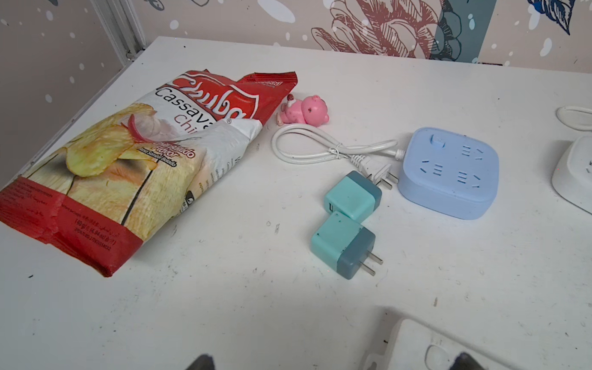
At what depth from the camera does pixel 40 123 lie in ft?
1.498

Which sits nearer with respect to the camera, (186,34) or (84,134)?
(84,134)

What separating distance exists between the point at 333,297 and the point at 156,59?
0.470m

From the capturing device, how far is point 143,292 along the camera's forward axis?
257 mm

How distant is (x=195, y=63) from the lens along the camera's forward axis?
503 mm

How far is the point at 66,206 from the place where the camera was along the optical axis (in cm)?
26.0

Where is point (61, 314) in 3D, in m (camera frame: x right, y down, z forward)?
(-0.184, 0.098, 0.250)

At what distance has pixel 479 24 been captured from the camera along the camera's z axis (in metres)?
0.477

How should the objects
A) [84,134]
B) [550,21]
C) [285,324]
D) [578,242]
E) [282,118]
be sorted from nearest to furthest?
[285,324], [578,242], [84,134], [282,118], [550,21]

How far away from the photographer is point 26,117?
0.439 metres

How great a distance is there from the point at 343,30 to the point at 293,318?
471 millimetres

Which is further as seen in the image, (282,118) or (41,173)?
(282,118)

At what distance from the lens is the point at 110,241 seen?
0.234m

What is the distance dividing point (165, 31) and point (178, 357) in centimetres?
54.7

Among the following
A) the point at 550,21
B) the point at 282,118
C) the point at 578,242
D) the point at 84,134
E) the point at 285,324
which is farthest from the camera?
the point at 550,21

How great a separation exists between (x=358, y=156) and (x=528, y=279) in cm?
20.2

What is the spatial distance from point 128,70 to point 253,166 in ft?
0.964

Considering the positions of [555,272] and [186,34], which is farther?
[186,34]

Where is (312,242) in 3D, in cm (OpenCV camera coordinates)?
(1.6, 4.8, 25.3)

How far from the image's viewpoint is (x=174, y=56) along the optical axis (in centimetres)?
52.1

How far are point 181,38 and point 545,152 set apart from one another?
0.604 meters

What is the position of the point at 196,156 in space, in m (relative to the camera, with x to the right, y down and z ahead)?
(-0.091, -0.024, 0.286)

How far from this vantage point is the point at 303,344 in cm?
21.9
